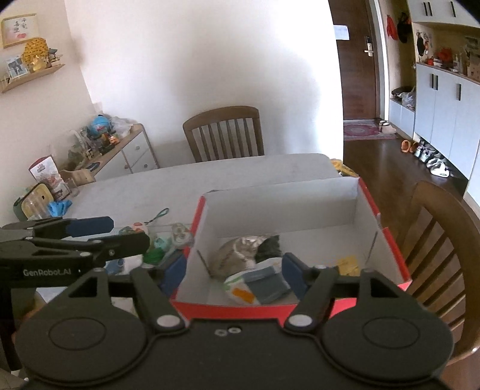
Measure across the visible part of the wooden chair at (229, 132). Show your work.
Real size ≈ 44.4 cm
Edges: (186, 137), (261, 129)
Apparent size = √((261 - 186)² + (137 - 129)²) = 75 px
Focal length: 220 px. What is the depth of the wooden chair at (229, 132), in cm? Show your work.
Distance = focal length · real size / apparent size = 220 · 44.4 / 75 = 130.2 cm
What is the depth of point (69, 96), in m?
1.026
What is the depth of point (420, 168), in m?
1.612
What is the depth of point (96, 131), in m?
1.211
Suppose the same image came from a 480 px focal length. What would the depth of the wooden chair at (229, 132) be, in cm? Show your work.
Distance = focal length · real size / apparent size = 480 · 44.4 / 75 = 284.2 cm
